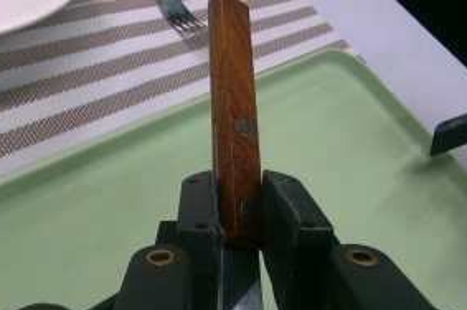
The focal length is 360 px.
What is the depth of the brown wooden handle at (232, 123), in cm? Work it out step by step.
Physical span: about 1.3 cm
Edges: (213, 124), (256, 122)
Apparent span = sqrt((256 - 213)^2 + (124 - 122)^2) = 43 px
Distance = focal length * physical span / apparent span = 360 * 1.3 / 43 = 10.9 cm
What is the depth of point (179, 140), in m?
0.202
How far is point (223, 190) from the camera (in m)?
0.100
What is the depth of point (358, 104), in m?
0.294
